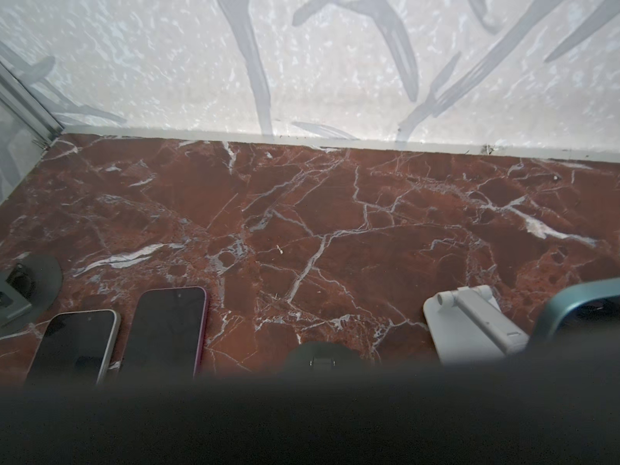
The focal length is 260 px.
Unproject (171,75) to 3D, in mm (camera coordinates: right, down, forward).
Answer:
(-193, -204, 367)

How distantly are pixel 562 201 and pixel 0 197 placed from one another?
0.791m

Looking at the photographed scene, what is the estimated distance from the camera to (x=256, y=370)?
0.233 m

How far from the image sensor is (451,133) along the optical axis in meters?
0.367

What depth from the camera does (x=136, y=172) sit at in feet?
1.218

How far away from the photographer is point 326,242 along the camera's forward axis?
293 millimetres

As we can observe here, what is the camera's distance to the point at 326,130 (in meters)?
0.397

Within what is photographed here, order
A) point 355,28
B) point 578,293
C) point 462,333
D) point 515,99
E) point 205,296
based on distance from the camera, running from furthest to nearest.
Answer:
point 515,99 > point 355,28 > point 205,296 > point 462,333 > point 578,293

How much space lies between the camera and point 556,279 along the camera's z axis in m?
0.253

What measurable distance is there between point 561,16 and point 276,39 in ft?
0.955

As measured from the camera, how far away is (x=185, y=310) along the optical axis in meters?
0.256

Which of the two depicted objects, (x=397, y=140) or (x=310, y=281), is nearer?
(x=310, y=281)

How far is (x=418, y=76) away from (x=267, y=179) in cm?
22.1

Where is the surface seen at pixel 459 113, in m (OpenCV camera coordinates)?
(0.198, -0.147, 0.345)

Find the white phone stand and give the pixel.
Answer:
(472, 326)

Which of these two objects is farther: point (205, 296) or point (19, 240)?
point (19, 240)

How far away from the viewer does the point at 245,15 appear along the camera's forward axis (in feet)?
0.970

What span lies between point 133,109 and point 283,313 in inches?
15.71
